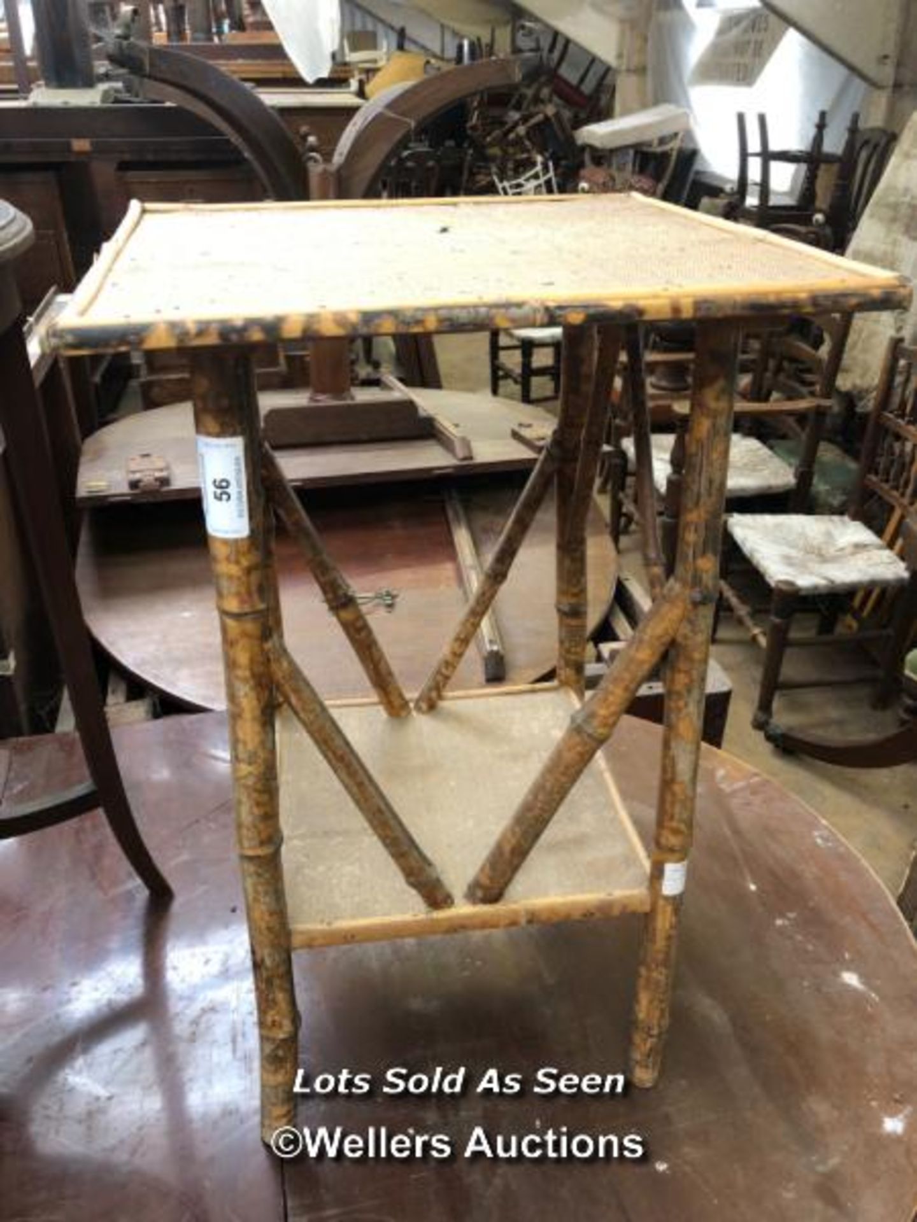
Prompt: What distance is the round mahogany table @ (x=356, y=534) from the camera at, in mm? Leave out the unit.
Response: 2163

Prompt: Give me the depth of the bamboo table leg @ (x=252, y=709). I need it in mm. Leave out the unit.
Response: 1032

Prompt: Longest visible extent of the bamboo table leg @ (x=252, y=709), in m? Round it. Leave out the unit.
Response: 0.57

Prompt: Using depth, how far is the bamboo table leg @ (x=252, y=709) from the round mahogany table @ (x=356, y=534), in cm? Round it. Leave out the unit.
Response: 115

